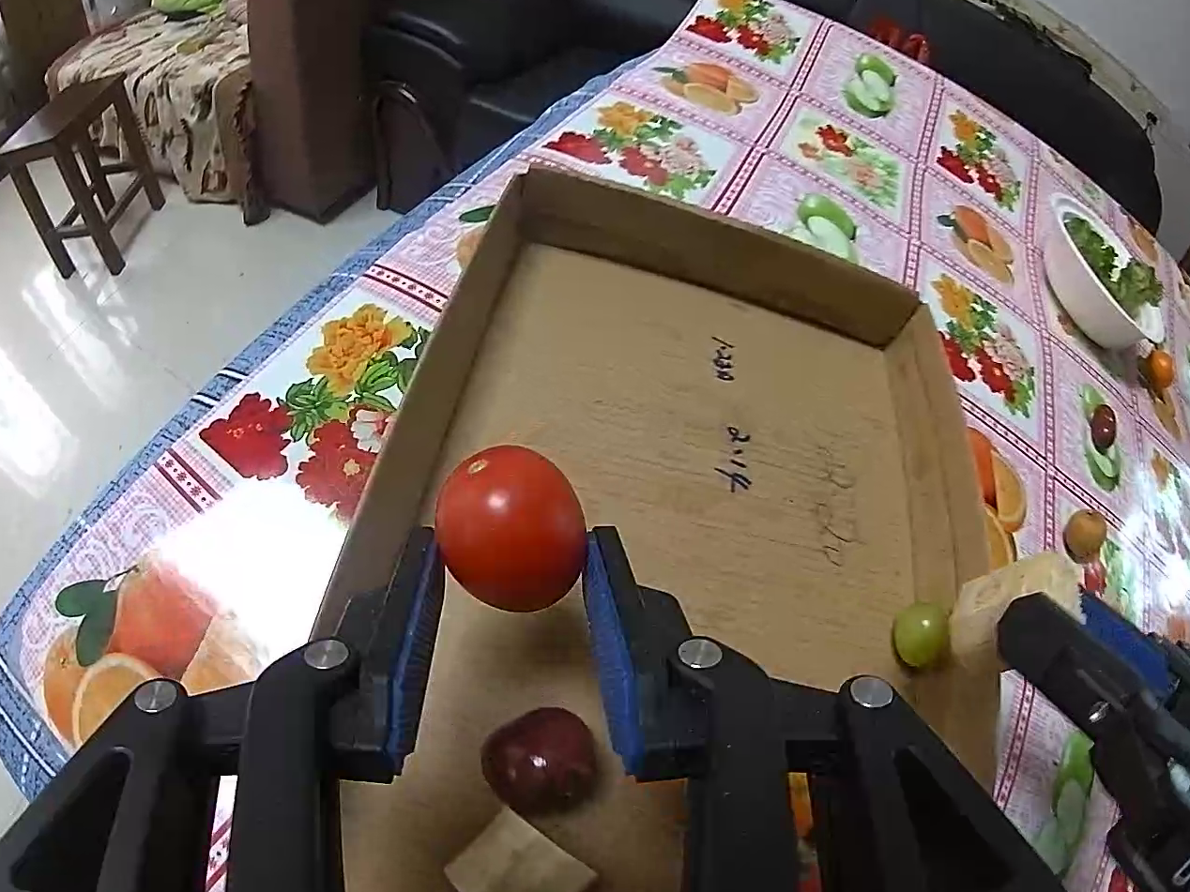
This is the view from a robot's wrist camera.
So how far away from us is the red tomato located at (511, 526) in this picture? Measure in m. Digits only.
0.11
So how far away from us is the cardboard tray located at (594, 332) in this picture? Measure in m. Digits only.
0.23
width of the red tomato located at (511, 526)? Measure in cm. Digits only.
3
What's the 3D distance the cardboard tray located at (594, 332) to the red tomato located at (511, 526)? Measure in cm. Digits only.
14
